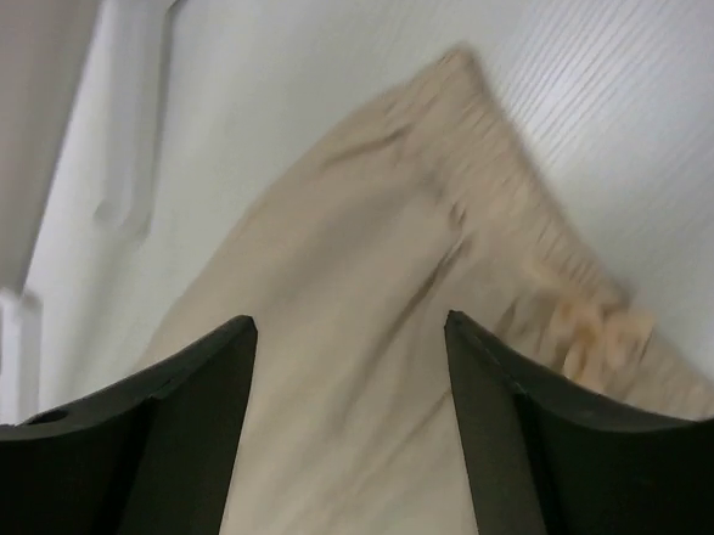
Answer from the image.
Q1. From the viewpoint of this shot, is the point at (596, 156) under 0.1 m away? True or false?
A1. false

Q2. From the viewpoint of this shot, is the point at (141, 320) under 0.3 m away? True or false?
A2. false

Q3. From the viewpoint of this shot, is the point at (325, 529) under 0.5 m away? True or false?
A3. true

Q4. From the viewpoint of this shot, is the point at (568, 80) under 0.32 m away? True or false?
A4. true

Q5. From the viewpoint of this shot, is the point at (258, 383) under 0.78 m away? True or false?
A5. true

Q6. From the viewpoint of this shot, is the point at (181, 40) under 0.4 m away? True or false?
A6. true

